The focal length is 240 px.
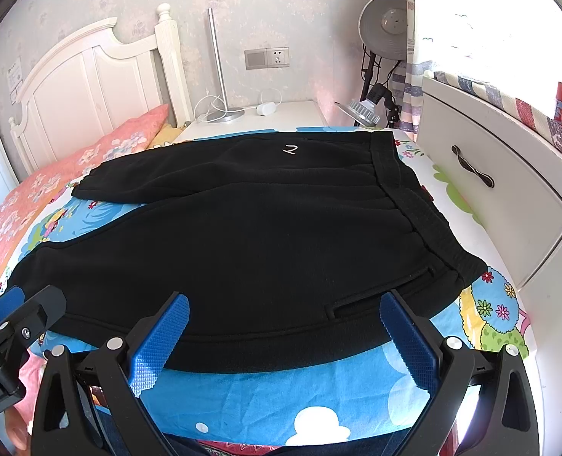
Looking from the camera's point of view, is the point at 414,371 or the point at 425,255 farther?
the point at 425,255

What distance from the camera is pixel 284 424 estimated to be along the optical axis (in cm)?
14.3

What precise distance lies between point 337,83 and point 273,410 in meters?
1.02

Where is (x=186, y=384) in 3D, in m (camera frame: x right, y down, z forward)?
(-0.089, 0.146, 0.170)

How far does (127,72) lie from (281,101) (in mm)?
708

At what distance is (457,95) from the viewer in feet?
0.89

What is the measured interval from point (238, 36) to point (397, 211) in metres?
0.88

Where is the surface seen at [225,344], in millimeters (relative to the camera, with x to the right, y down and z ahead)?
(-51, 105, 191)

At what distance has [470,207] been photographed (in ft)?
0.98

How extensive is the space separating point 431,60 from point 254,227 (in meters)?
0.54

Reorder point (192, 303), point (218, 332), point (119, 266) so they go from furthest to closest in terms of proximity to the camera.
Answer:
point (119, 266)
point (192, 303)
point (218, 332)

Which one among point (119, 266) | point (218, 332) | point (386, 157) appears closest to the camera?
point (218, 332)

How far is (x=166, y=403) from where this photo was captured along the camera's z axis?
0.506 ft

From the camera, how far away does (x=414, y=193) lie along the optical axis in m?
0.32

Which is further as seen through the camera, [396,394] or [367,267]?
[367,267]

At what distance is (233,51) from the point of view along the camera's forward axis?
0.72m

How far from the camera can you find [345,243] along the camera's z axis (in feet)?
0.86

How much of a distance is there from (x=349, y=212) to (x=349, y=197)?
37mm

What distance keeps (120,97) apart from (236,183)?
944mm

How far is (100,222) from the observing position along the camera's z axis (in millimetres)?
358

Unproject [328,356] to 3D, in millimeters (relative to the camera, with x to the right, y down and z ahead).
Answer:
(40, 110, 178)

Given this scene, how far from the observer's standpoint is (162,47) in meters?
0.62

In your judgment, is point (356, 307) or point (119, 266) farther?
point (119, 266)
